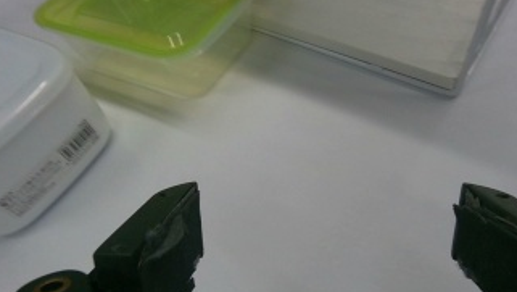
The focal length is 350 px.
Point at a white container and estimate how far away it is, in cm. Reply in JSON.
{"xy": [33, 131], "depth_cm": 19.2}
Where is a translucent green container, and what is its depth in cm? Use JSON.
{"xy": [157, 41], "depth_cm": 22.8}
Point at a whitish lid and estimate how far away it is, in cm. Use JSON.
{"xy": [15, 73], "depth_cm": 19.8}
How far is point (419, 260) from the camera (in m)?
0.186
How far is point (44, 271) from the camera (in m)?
0.202
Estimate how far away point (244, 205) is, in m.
0.213
